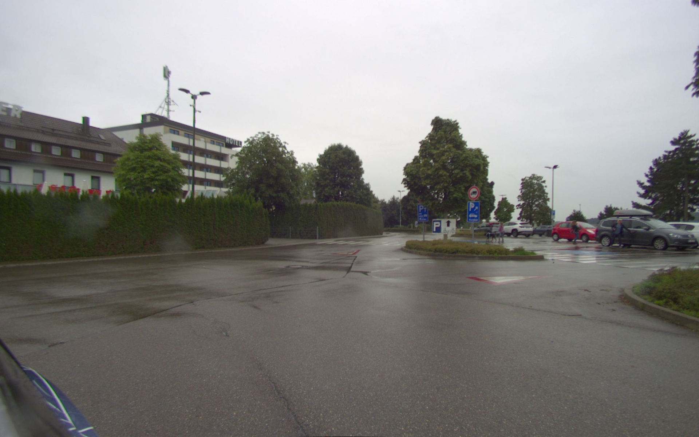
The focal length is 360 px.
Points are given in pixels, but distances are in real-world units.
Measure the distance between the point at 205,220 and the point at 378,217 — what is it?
80.7 ft

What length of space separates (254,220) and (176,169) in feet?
18.1

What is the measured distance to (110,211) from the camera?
17.3 m

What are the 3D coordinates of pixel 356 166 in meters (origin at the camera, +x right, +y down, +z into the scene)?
(1.59, -6.18, 45.26)

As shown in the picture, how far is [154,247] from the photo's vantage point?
1869 cm

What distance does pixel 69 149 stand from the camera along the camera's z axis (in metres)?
37.1

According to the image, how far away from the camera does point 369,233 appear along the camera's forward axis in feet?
129

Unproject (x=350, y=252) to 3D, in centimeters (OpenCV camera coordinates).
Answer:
(34, 175, 1857)

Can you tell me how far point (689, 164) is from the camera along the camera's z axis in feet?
154

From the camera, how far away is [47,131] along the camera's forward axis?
3806cm

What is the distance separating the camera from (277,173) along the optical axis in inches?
1147

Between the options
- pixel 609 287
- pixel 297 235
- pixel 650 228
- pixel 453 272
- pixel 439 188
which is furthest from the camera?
pixel 297 235

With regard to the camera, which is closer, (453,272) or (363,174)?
(453,272)

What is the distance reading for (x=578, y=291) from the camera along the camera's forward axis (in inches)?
297

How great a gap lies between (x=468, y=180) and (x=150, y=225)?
628 inches

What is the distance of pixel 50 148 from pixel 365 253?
3549 centimetres

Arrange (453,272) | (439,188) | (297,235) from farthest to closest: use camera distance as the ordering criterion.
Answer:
(297,235) → (439,188) → (453,272)

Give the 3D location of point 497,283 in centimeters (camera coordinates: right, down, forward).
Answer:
(372, 156, 883)

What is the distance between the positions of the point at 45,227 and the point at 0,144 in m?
25.0

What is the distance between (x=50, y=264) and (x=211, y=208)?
26.1 feet

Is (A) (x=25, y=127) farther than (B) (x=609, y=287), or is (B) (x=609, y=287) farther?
(A) (x=25, y=127)

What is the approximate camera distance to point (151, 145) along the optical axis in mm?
21253

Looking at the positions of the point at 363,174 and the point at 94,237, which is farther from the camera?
the point at 363,174
